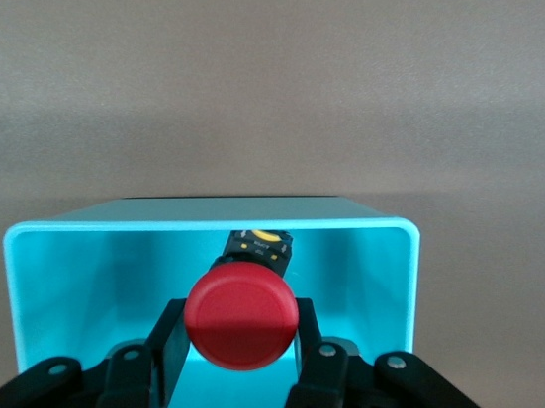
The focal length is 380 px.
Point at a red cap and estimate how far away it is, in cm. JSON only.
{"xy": [240, 308], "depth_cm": 13.3}
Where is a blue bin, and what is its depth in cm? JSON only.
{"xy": [96, 272], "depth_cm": 19.0}
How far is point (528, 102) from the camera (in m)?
0.198
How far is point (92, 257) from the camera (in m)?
0.187
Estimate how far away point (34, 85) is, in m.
0.193
